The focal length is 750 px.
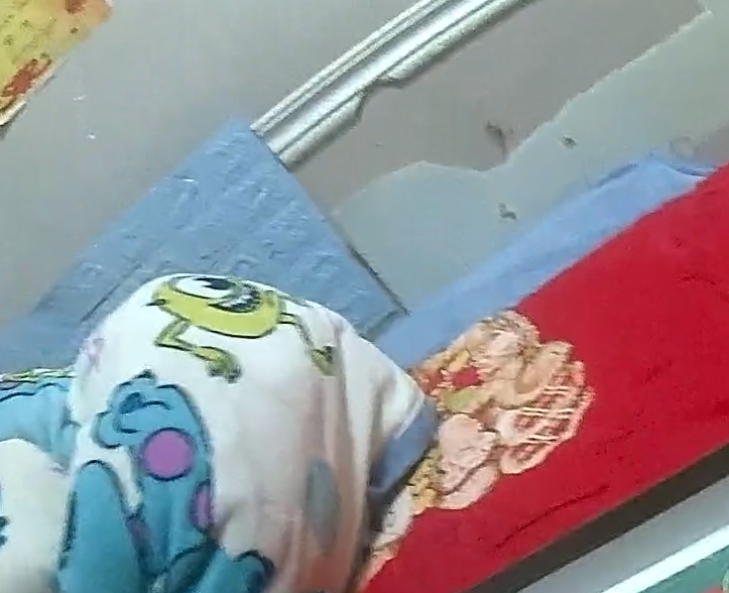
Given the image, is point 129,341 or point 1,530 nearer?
point 1,530

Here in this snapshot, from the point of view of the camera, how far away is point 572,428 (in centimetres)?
46.4

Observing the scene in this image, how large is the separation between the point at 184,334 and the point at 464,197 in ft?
2.35

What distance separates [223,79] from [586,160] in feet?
1.91

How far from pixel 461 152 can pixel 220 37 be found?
1.386ft

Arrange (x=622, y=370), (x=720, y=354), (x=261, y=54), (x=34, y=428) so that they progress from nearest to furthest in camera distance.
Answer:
(x=720, y=354), (x=622, y=370), (x=34, y=428), (x=261, y=54)

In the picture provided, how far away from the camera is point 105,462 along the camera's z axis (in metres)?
0.46

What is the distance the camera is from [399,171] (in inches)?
45.42

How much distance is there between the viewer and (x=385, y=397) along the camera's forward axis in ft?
2.00

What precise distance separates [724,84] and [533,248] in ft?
1.77

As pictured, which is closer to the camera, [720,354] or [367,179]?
[720,354]

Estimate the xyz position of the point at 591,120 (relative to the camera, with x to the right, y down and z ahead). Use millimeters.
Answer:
(347, -287, 1137)

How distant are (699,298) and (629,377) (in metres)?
0.09

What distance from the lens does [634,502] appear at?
30.5cm

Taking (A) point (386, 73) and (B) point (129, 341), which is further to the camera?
(A) point (386, 73)

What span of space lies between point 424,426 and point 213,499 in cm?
22.9

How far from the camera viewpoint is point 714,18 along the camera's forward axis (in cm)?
110.7

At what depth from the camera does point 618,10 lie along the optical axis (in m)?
1.11

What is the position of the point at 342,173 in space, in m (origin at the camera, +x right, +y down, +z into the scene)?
(-0.038, -0.188, 1.154)

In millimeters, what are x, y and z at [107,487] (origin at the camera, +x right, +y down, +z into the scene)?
(-165, 112, 443)

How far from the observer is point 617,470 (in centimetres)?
38.8

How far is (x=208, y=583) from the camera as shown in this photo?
0.42 metres

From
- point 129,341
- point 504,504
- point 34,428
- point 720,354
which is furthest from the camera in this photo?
point 34,428
